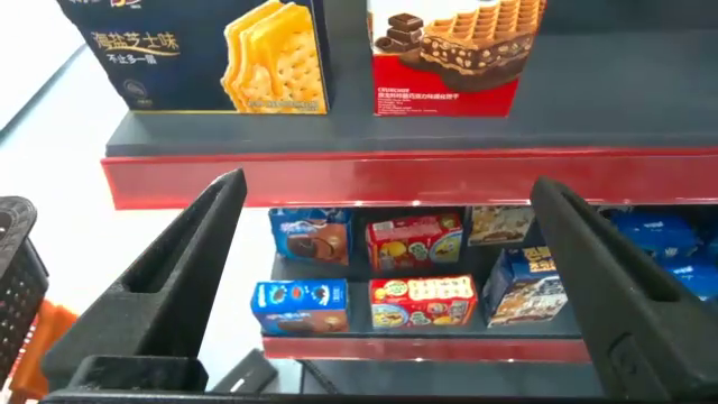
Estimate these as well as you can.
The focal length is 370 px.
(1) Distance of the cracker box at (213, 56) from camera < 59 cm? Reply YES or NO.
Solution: YES
